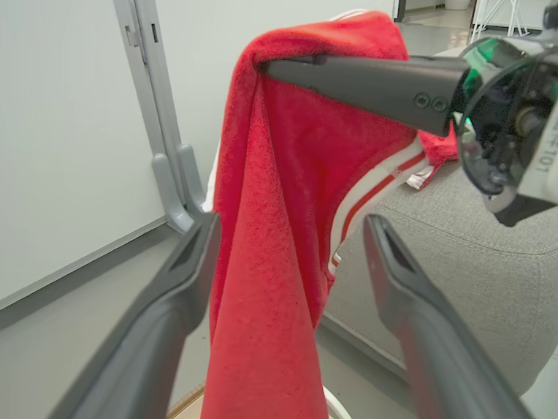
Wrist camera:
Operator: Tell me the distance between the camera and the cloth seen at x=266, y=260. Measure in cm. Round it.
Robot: 13 cm
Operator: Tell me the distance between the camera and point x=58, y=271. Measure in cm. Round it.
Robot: 73 cm
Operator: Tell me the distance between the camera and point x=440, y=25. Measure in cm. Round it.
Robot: 407 cm
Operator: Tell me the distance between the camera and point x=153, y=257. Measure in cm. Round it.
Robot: 87 cm
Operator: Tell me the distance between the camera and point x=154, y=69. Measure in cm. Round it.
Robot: 74 cm
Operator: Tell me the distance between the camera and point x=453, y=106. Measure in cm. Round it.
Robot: 13 cm
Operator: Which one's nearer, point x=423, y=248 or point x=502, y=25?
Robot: point x=423, y=248
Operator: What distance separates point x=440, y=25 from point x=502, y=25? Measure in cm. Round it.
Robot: 80 cm
